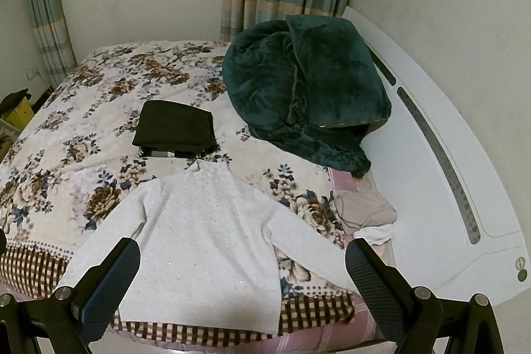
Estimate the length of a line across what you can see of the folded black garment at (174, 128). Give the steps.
True size ≈ 32.3 cm
Endpoints: (136, 128), (214, 130)
Size in pixels = √((214 - 136)² + (130 - 128)²) = 78 px
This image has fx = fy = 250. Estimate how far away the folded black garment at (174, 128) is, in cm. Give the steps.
Depth = focal length · true size / size in pixels = 250 · 32.3 / 78 = 103.5 cm
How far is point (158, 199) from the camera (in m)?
0.837
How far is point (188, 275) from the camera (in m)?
0.680
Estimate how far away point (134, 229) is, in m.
0.747
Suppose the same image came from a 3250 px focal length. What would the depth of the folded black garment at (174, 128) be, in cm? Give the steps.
Depth = focal length · true size / size in pixels = 3250 · 32.3 / 78 = 1345.8 cm
